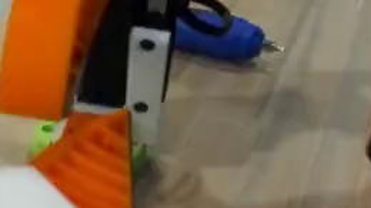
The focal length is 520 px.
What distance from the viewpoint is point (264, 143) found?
0.458m

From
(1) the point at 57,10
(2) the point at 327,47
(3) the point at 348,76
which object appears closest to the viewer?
(1) the point at 57,10

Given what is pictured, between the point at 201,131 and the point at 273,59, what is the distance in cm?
16.0

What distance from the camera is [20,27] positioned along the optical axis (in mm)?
143

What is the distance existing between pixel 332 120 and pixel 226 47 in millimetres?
125

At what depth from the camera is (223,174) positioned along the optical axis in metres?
0.417

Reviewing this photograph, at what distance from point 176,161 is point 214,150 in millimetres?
37

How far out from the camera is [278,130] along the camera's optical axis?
473 mm

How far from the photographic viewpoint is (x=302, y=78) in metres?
0.550

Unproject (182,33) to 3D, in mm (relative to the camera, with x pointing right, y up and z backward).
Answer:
(-4, 74, -543)

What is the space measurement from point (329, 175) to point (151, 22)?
0.840 ft

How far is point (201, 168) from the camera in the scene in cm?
42.0

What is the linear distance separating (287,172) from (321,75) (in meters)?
0.168

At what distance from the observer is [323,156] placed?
454mm

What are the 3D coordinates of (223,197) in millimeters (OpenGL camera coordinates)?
(28, -71, -398)

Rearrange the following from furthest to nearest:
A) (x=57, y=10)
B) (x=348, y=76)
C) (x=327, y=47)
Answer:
(x=327, y=47) > (x=348, y=76) > (x=57, y=10)

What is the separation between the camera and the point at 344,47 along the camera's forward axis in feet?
2.021

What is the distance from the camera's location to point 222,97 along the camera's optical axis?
0.503 meters

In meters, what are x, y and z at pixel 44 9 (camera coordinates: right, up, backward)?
(-0.040, 0.027, -0.144)

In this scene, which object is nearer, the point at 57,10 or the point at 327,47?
the point at 57,10

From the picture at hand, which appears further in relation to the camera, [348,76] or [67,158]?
[348,76]

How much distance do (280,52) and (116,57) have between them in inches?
14.63
